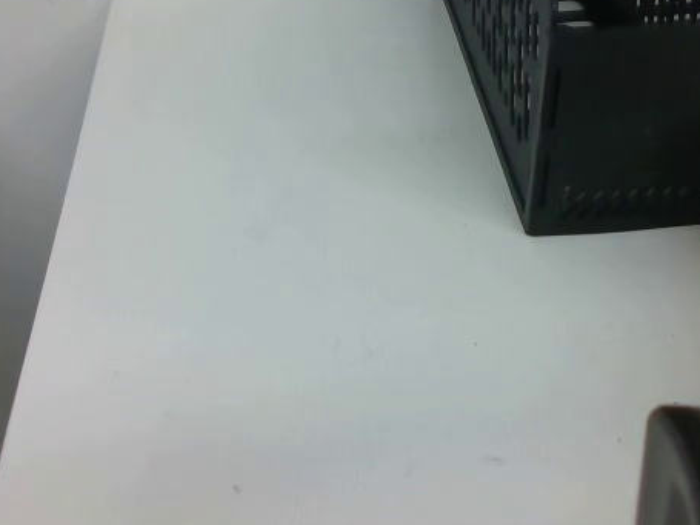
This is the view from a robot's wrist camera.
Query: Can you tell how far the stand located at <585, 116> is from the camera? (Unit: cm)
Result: about 35.9 centimetres
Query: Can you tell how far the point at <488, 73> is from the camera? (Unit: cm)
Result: about 44.9 centimetres
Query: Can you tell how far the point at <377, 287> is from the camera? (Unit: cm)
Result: about 36.9 centimetres
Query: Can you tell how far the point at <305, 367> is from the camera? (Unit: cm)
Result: about 33.8 centimetres
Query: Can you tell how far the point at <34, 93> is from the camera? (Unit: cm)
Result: about 61.3 centimetres
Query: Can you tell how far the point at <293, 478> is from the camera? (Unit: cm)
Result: about 30.2 centimetres
